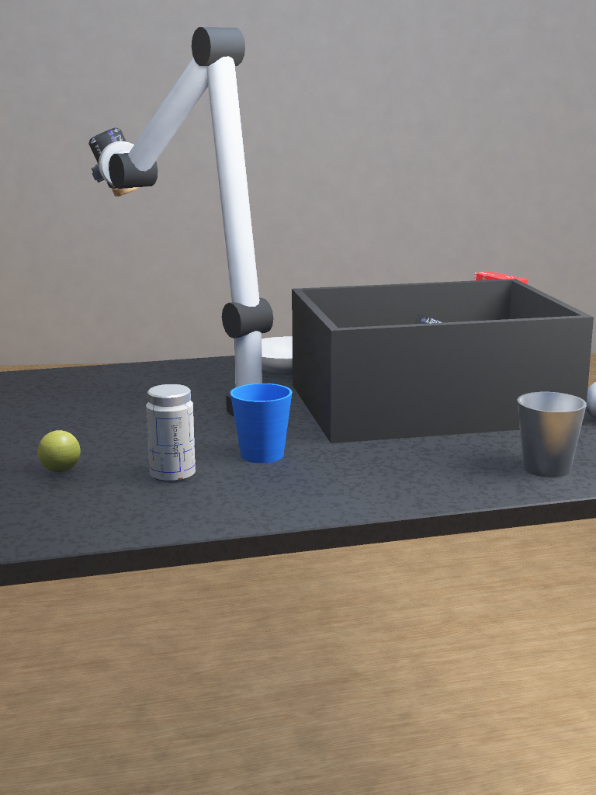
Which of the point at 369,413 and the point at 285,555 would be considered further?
the point at 285,555

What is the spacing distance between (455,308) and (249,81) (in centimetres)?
291.2

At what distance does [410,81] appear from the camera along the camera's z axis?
4.49 m

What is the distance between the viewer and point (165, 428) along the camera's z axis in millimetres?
1374

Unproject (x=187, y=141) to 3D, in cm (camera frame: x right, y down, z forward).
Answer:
(-47.3, -109.4, 450.6)

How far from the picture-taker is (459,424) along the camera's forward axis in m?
1.58

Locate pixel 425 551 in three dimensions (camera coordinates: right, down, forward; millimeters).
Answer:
(354, 427, 2918)

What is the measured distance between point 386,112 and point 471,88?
0.38 metres

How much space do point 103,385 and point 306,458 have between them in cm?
50.1

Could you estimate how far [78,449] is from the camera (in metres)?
1.43

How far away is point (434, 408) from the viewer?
1561 mm

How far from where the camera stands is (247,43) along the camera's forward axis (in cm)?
440.1

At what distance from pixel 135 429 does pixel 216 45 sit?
581mm

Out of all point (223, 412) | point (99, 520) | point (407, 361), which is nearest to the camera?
point (99, 520)

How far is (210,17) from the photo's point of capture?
4.36 metres

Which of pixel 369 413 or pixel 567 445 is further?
pixel 369 413

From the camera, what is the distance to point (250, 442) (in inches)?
57.47
